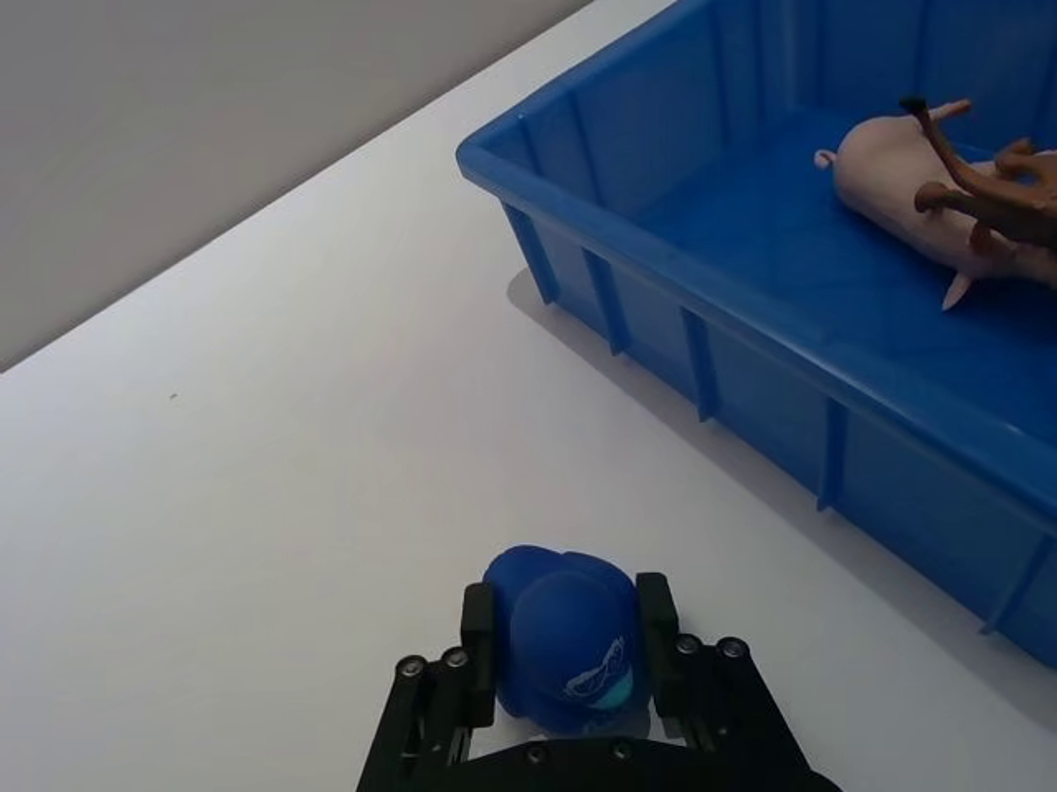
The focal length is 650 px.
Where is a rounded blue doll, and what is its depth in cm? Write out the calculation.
Pixel: (567, 647)
Edges: (499, 650), (640, 634)
Size in the image = √((640 − 499)² + (650 − 634)²) = 142 px
Physical size ≈ 3.5 cm
Distance = focal length × physical size ÷ size in the image = 650 × 3.5 ÷ 142 = 16.0 cm
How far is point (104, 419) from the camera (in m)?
0.329
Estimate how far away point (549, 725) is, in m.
0.157
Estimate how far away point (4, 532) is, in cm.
29.5
